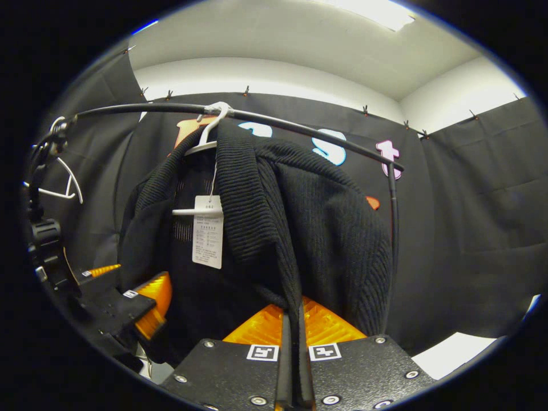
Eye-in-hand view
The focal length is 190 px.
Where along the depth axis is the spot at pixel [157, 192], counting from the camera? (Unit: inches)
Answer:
Approx. 7.9 in.
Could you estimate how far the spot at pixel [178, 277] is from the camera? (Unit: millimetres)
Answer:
Approx. 200 mm.
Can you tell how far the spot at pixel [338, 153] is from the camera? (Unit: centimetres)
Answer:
Approx. 88.0 cm.
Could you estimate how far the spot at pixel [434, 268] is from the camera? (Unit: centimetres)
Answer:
Approx. 75.0 cm.
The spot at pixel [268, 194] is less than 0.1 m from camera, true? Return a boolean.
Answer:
False
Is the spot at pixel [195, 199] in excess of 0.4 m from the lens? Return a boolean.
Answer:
False
